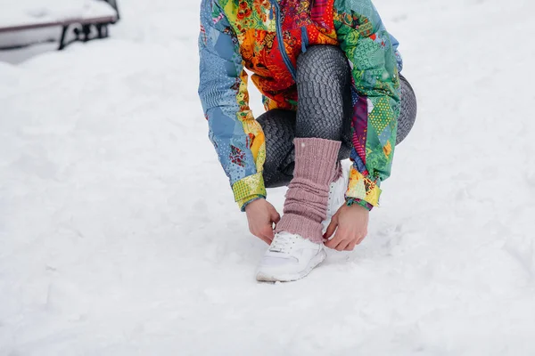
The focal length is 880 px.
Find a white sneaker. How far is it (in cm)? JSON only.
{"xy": [290, 258], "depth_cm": 198.3}
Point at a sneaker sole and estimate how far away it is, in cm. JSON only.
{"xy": [293, 276], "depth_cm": 199.0}
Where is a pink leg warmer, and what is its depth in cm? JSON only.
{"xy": [309, 188], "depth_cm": 200.3}
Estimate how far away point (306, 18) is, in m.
2.071
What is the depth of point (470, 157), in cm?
254.1
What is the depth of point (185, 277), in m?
2.057
